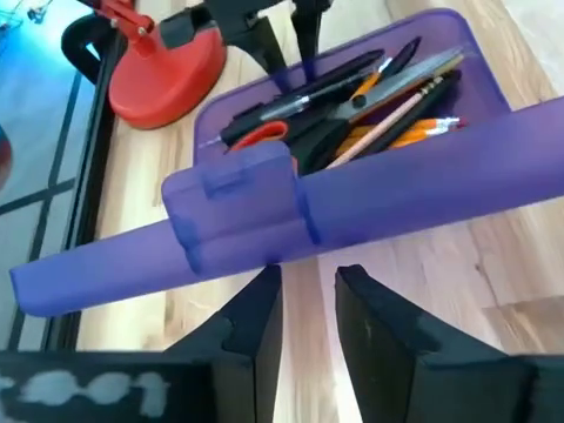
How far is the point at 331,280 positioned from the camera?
0.26 meters

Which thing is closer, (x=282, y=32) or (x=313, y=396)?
(x=313, y=396)

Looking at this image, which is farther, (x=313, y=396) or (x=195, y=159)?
(x=195, y=159)

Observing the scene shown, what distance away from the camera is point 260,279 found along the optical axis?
0.09 metres

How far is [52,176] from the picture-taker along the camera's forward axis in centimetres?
208.0

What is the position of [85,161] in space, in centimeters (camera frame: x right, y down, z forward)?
(-22.2, -5.6, 42.4)

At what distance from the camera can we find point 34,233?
191.7cm

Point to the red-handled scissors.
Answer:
[256,132]

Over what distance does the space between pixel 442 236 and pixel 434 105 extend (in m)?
0.08

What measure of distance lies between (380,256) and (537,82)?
161 millimetres

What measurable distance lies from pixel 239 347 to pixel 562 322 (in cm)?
20.6

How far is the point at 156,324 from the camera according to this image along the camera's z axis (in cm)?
30.1

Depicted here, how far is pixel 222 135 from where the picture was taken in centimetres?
30.7

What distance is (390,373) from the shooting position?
2.65 inches

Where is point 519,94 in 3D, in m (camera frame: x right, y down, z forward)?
(0.163, -0.080, 0.261)

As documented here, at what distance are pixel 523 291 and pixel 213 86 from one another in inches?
13.30

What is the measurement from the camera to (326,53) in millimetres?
300

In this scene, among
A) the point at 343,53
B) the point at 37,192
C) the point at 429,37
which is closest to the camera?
the point at 429,37
